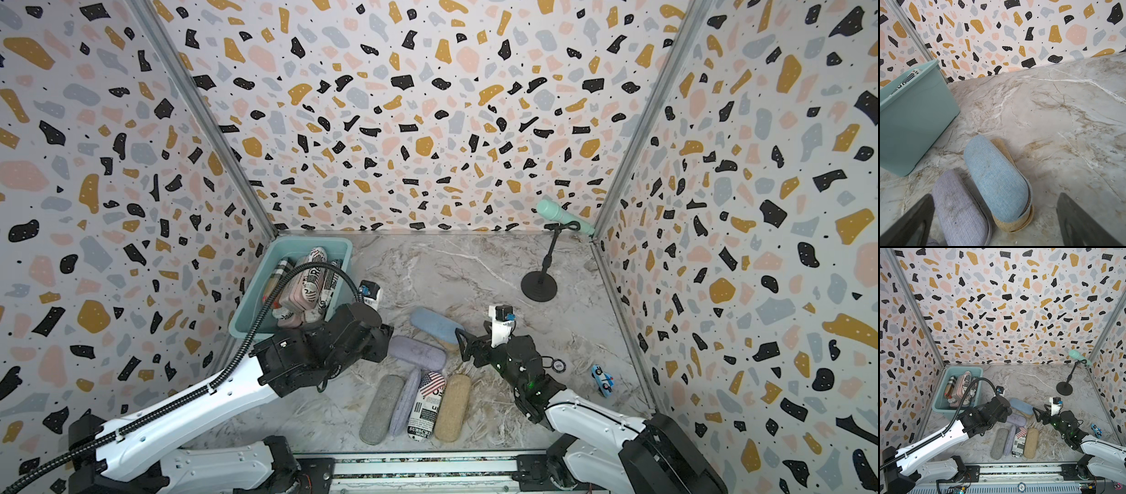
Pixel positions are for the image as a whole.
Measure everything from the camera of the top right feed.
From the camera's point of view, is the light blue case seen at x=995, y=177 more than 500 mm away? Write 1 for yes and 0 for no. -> 0
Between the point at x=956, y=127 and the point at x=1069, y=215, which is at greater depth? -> The point at x=956, y=127
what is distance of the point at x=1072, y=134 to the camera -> About 274 mm
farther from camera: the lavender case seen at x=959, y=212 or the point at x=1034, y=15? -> The point at x=1034, y=15
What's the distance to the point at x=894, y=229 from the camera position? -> About 62 mm
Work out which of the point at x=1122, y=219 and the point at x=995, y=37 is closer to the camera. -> The point at x=1122, y=219
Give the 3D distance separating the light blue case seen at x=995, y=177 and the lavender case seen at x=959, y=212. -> About 82 mm
